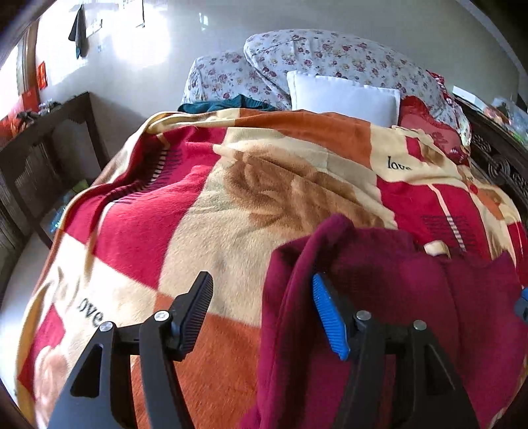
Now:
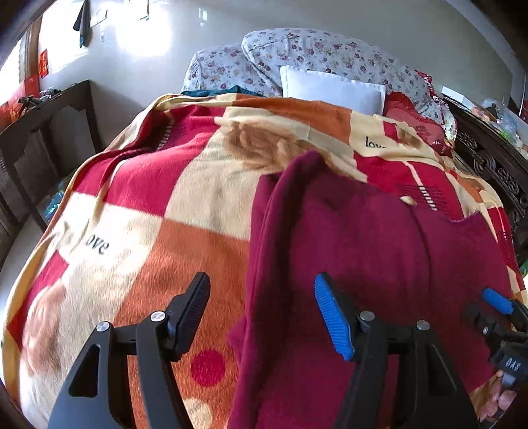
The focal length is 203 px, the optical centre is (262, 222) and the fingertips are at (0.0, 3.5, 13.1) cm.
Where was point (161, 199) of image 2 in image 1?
[153, 265]
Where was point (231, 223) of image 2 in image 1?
[238, 306]
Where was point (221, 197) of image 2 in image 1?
[224, 271]
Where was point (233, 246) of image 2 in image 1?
[241, 332]
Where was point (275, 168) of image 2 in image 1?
[290, 222]
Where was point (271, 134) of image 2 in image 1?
[282, 167]
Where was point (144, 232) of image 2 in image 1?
[137, 307]
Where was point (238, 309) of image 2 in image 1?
[250, 395]
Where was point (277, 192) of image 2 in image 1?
[297, 275]
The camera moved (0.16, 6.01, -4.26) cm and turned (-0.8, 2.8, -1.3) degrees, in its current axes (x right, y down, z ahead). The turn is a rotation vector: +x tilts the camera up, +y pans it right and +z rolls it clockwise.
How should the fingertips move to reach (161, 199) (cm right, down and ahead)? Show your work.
Match in image 1: (153, 265)
Lens distortion: too large to triangulate
Depth by eye ≈ 19.9 cm
Right of the camera ≈ -10.9 cm
Down from the camera ≈ -2.4 cm
Offset = (right, down, depth) - fingertips = (-10.9, -2.4, 19.9) - (0.0, 3.5, 13.1) = (-10.9, -5.9, 6.8) cm
Would the fingertips close on that exact spot? no
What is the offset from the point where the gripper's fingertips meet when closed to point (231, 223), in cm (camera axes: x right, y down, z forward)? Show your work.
Match in image 1: (238, 306)
Lens distortion: small
Corrected for the turn = (238, 306) rotated by (0.8, -2.8, 1.3) degrees = (226, 303)
Shift in y = 303 - 223 = 80 px
Pixels from centre = 303 - 222 = 81 px
Depth = (focal length × move down - pixels from centre × move ahead) / shift = (203 × 6.01 - 81 × (-4.26)) / 80 = (1220.03 - (-345.06)) / 80 = 1565.09 / 80 = 19.6 cm
Right of the camera = (x - centre x) × depth / focal length = (231 - 262) × 19.6 / 203 = -3.0 cm
Down from the camera = (y - centre y) × depth / focal length = (223 - 222) × 19.6 / 203 = 0.1 cm
Offset = (right, down, depth) - fingertips = (-3.0, 0.1, 19.6) - (0.0, 3.5, 13.1) = (-3.0, -3.4, 6.5) cm
Would the fingertips close on that exact spot? no
